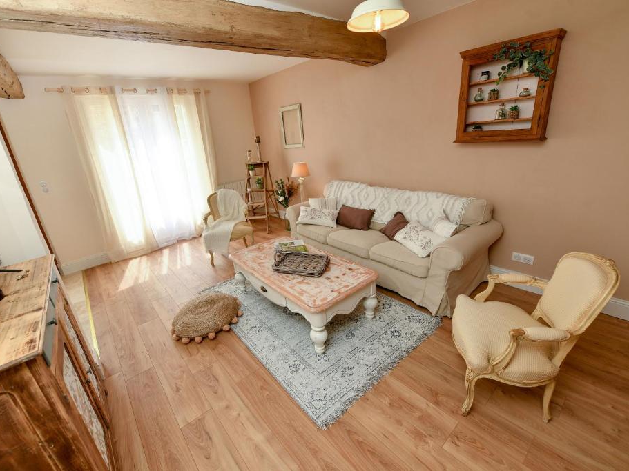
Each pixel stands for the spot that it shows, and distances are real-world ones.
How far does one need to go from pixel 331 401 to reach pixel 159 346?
4.75 feet

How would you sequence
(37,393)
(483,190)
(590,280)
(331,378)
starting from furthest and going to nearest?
1. (483,190)
2. (331,378)
3. (590,280)
4. (37,393)

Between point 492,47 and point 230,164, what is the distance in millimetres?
3904

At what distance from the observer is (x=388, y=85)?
3172 mm

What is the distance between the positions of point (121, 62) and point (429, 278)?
3794 millimetres

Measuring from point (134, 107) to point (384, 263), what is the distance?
3806 mm

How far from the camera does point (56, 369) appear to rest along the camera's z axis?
41.2 inches

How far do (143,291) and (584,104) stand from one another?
13.8ft

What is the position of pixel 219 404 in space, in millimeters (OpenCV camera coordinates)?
(-588, 1042, 1761)

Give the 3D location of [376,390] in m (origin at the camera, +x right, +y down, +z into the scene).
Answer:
(0.38, 0.96, 1.81)

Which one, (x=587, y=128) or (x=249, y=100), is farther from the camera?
(x=249, y=100)

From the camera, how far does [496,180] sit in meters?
2.69

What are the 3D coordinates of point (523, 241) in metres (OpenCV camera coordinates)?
(1.85, 0.06, 2.69)

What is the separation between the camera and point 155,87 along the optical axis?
12.9 ft

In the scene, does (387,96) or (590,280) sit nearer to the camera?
(590,280)

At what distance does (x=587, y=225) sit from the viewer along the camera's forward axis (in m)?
2.34

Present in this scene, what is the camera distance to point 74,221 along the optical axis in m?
3.66

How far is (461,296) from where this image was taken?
1955 mm

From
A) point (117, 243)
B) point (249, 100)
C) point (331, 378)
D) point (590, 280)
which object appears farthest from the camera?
point (249, 100)

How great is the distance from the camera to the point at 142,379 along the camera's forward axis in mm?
1962

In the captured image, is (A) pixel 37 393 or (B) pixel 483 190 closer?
(A) pixel 37 393

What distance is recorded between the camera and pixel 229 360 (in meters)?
2.10

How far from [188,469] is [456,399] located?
4.93ft
